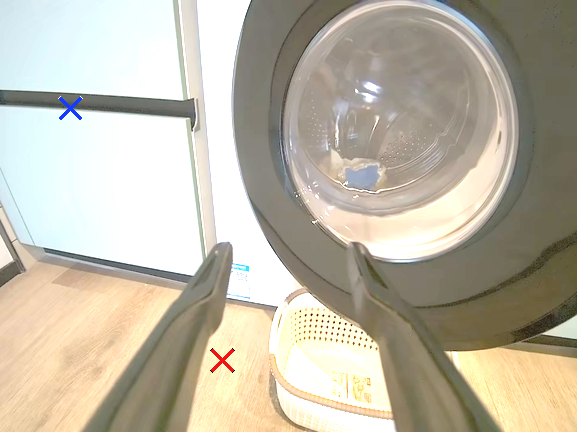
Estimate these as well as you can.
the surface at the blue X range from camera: 56.7 cm
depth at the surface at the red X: 63.4 cm
